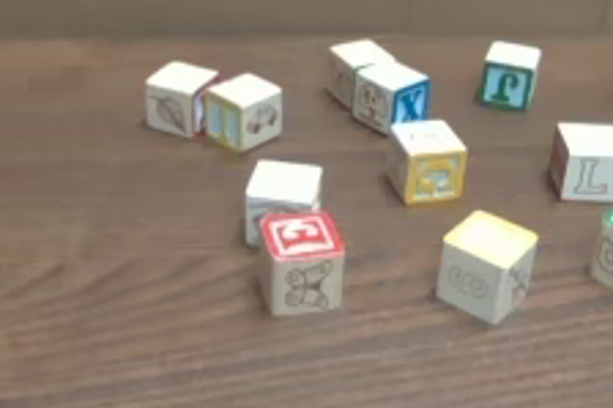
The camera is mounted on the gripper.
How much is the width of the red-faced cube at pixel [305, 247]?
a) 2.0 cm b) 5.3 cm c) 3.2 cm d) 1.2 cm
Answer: c)
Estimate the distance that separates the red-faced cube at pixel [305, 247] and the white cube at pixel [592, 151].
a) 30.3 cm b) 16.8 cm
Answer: b)
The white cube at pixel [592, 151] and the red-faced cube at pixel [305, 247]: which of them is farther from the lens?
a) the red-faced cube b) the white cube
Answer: b)
